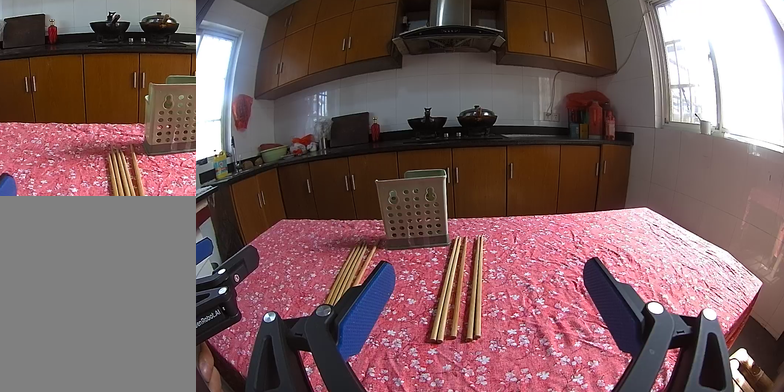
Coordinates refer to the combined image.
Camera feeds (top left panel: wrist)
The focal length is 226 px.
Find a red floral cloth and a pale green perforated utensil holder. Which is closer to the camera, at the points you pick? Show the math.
Red floral cloth: at (46, 189), depth ≈ 33.4 cm
Pale green perforated utensil holder: at (180, 116), depth ≈ 41.1 cm
Compare the depths: 33.4 < 41.1
Answer: red floral cloth
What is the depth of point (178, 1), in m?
1.877
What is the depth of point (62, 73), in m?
1.516
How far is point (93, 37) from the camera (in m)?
1.966
